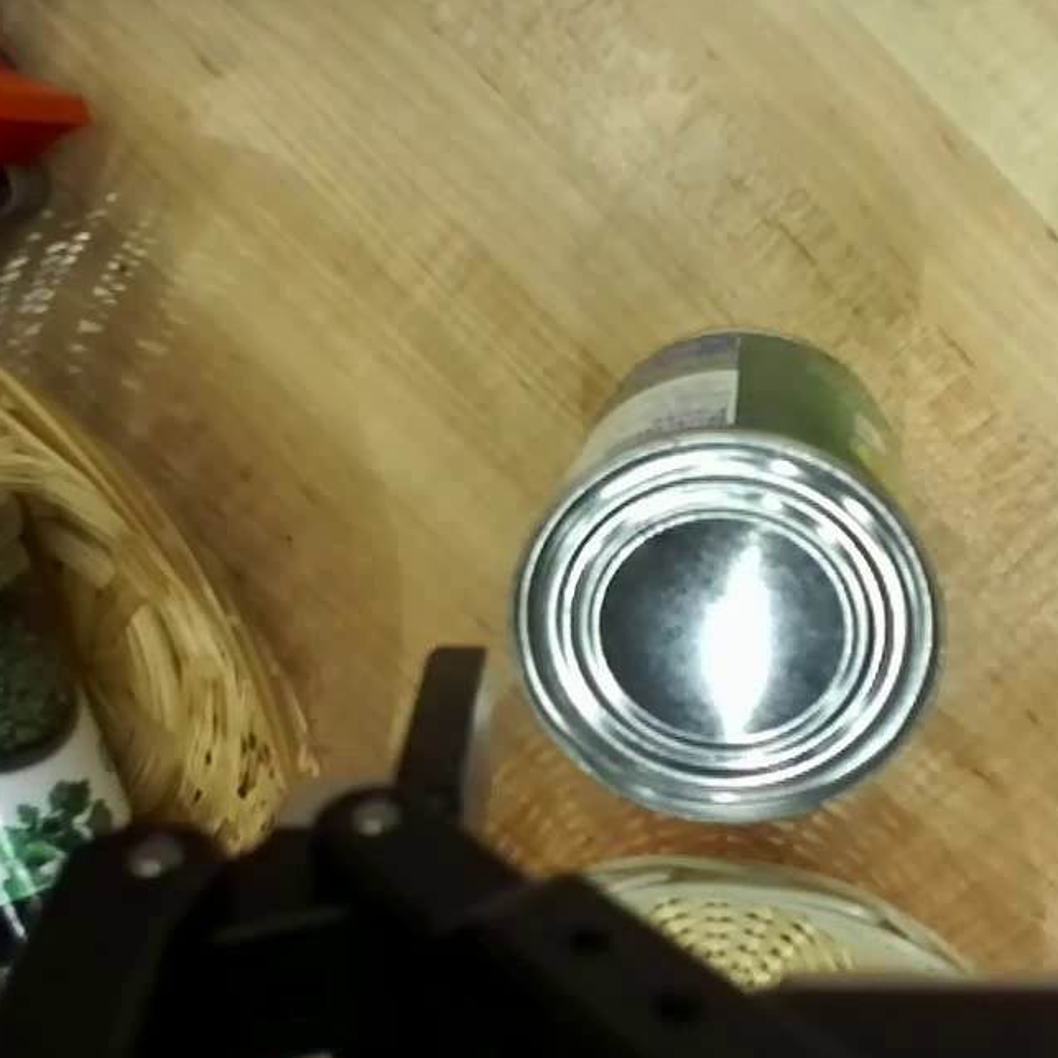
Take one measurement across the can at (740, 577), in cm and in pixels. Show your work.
True size ≈ 6.2 cm
Opposite edges: (512, 647), (907, 526)
Size in the image = sqrt((907 - 512)^2 + (647 - 526)^2) = 413 px
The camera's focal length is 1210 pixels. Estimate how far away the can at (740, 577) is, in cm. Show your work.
Distance from the camera = focal length * true size / size in the image = 1210 * 6.2 / 413 = 18.2 cm
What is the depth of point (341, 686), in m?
0.29
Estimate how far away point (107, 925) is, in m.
0.10
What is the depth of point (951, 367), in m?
0.24
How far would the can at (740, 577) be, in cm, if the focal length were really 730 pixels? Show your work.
Distance from the camera = focal length * true size / size in the image = 730 * 6.2 / 413 = 11.0 cm
